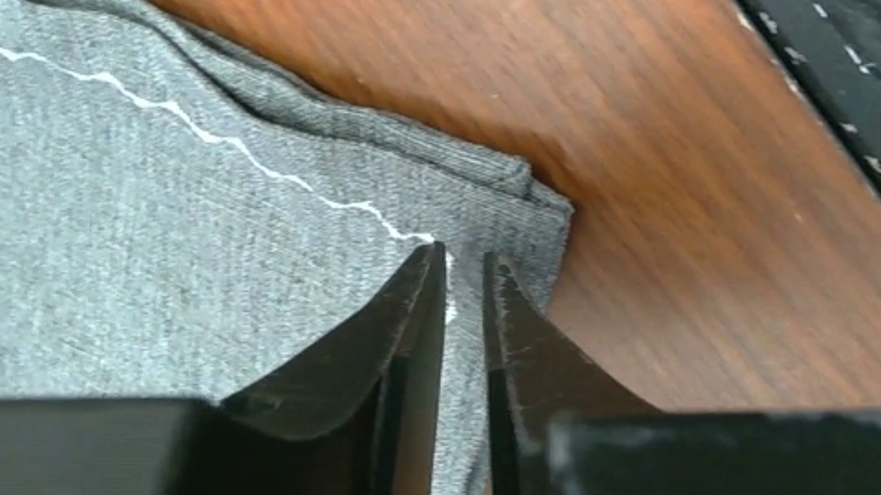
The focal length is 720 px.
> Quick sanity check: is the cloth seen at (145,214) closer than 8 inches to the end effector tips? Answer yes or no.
yes
